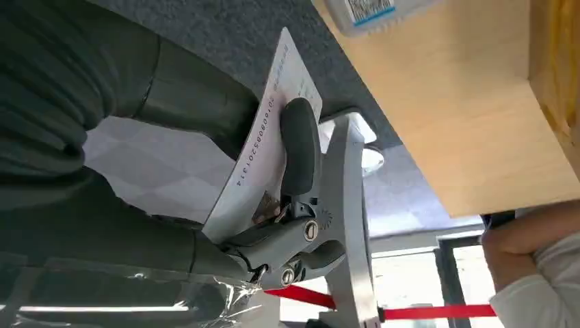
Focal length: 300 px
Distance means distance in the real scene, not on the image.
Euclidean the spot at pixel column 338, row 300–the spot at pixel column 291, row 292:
24.5 centimetres.
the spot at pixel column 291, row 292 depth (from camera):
90.3 centimetres.
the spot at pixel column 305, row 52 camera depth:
110.5 centimetres.
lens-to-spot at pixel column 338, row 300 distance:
105.4 centimetres.
